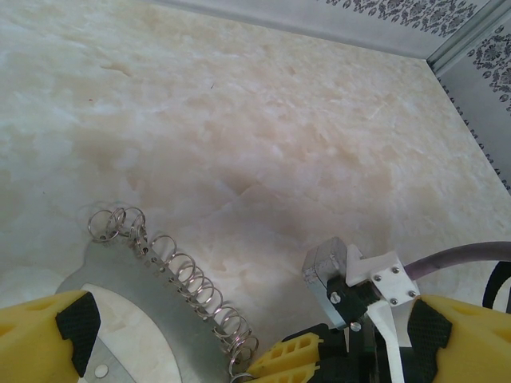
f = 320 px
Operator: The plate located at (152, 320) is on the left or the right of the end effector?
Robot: left
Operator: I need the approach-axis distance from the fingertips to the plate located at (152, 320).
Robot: roughly 9 cm
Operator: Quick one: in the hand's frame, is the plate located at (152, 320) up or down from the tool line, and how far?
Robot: down by 11 cm
